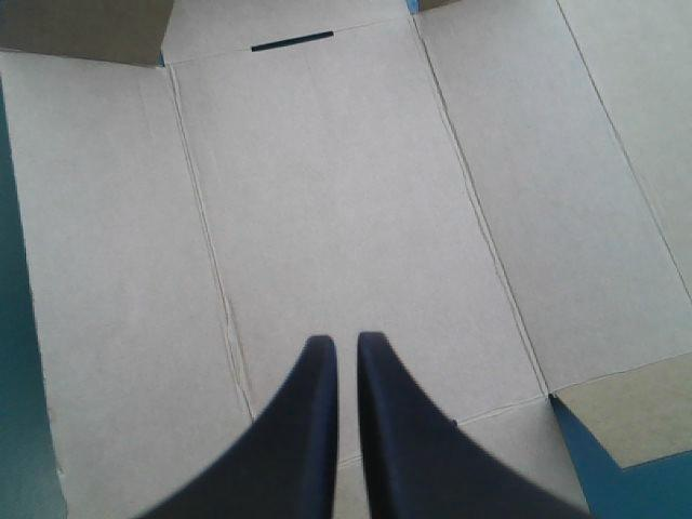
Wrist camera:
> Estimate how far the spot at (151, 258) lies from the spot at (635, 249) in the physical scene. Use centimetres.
Roughly 31.7 cm.
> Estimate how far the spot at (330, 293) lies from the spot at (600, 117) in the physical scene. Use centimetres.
Roughly 23.2 cm.
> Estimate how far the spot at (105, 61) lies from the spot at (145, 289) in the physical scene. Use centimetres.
Roughly 16.3 cm.
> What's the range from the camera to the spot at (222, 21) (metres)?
Approximately 0.386 m.
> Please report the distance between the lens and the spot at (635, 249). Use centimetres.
It's 36.2 cm away.
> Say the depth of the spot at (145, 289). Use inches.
It's about 13.1 in away.
